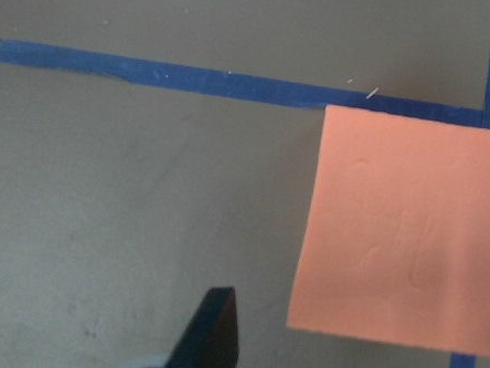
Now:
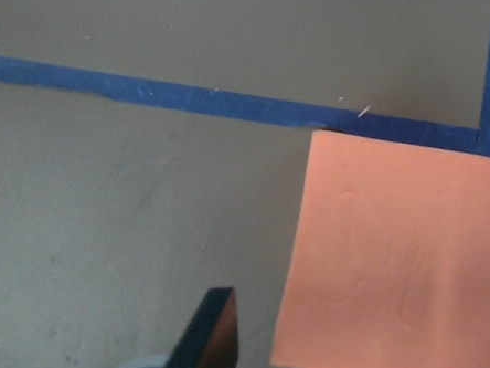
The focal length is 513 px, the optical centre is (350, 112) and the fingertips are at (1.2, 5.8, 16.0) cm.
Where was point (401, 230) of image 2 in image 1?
[411, 198]
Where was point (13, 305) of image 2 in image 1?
[34, 280]
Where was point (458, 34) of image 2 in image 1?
[463, 19]
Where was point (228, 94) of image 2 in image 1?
[242, 77]
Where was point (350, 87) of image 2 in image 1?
[359, 69]
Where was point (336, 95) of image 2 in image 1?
[345, 77]
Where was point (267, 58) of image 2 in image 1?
[279, 42]
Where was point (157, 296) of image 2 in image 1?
[173, 271]
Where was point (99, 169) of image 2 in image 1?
[117, 149]
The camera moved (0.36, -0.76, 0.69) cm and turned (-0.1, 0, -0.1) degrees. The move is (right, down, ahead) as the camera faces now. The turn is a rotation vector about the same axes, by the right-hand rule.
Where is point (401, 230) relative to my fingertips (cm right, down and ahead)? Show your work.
In image 1: (411, 198)
Lens distortion: small
With the camera's turn undone = (411, 198) rotated by (0.1, 0, 0.1) degrees = (411, 197)
Disparity in y = 197 − 230 = -33 px
Pixels from centre = 197 − 112 = 85 px
Depth = (focal length × move down − pixels from centre × move ahead) / disparity = (513 × (-0.76) − 85 × 0.69) / (-33) = (-389.88 − 58.65) / (-33) = -448.53 / (-33) = 13.6 cm
Right of the camera = (x − centre x) × depth / focal length = (401 − 350) × 13.6 / 513 = 1.4 cm
Down from the camera = (y − centre y) × depth / focal length = (230 − 112) × 13.6 / 513 = 3.1 cm
Offset = (right, down, depth) − fingertips = (1.4, 3.1, 13.6) − (1.2, 5.8, 16.0) = (0.2, -2.7, -2.4) cm
Would the fingertips close on that exact spot? no
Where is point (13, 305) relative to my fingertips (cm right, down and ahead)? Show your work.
In image 1: (34, 280)
Lens distortion: small
With the camera's turn undone = (34, 280) rotated by (0.1, 0, 0.1) degrees = (34, 278)
Disparity in y = 278 − 305 = -27 px
Pixels from centre = 278 − 112 = 166 px
Depth = (focal length × move down − pixels from centre × move ahead) / disparity = (513 × (-0.76) − 166 × 0.69) / (-27) = (-389.88 − 114.54) / (-27) = -504.42 / (-27) = 18.7 cm
Right of the camera = (x − centre x) × depth / focal length = (13 − 350) × 18.7 / 513 = -12.3 cm
Down from the camera = (y − centre y) × depth / focal length = (305 − 112) × 18.7 / 513 = 7.0 cm
Offset = (right, down, depth) − fingertips = (-12.3, 7.0, 18.7) − (1.2, 5.8, 16.0) = (-13.5, 1.2, 2.7) cm
Would the fingertips close on that exact spot? no
